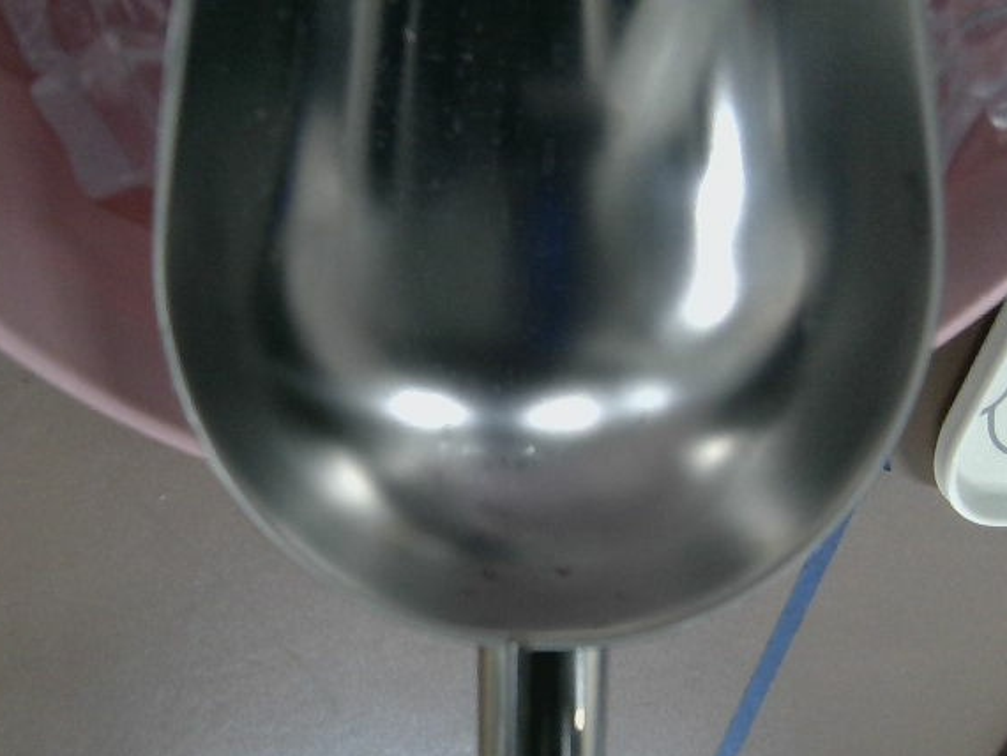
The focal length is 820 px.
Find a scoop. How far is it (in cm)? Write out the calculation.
Location: (548, 292)
Edges: (193, 423), (900, 423)
Span in the image = 900 − 193 = 707 px
Real span ≈ 8.9 cm
Depth = focal length × real span ÷ span in the image = 820 × 8.9 ÷ 707 = 10.3 cm
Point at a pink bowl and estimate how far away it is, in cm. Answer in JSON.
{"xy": [41, 265], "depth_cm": 11.3}
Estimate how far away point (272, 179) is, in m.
0.10
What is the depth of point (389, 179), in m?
0.10
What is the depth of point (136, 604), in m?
0.24
